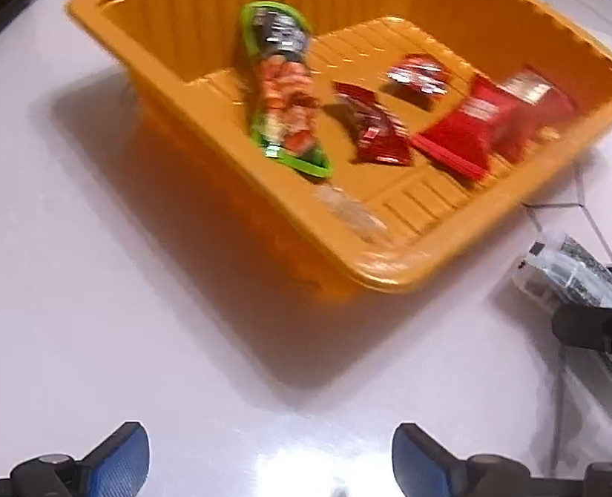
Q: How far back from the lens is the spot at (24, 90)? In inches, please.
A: The range from the camera to the spot at (24, 90) is 11.4 in.
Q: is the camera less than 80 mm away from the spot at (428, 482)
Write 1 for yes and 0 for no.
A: 0
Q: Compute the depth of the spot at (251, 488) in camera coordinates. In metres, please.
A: The estimated depth of the spot at (251, 488) from the camera is 0.184 m.
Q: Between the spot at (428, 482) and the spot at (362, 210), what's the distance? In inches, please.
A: Straight-line distance, the spot at (428, 482) to the spot at (362, 210): 6.2 in.
